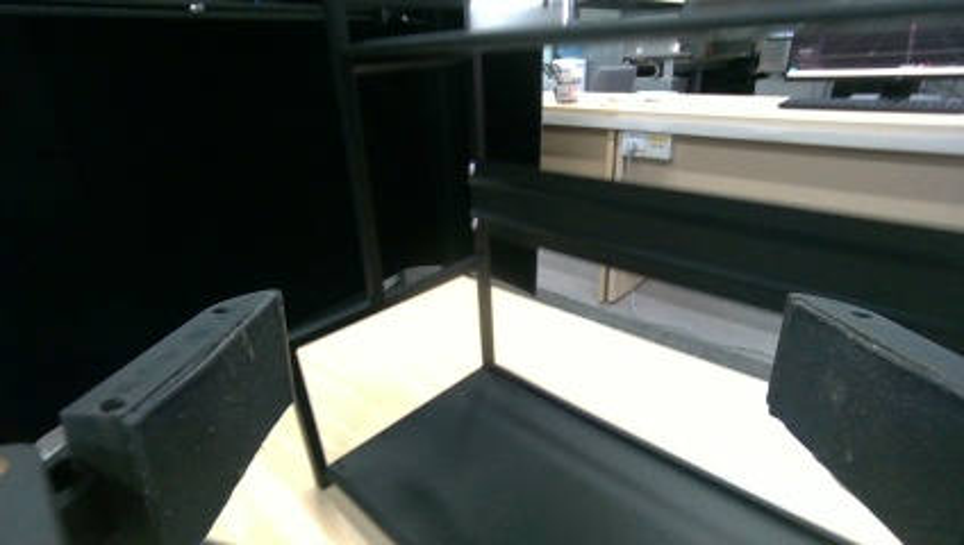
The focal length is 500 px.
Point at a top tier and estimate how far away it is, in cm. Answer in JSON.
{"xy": [730, 239], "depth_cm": 28.8}
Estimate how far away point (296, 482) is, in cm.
40.6
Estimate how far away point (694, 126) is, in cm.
153.4
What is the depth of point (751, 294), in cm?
28.7
